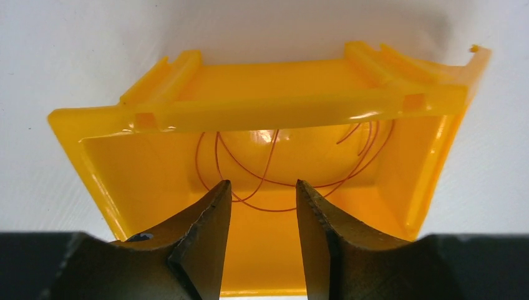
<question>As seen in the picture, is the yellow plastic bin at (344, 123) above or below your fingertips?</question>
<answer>above</answer>
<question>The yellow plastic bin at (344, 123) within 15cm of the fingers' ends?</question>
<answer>yes</answer>
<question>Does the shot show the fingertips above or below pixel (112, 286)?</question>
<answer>above</answer>
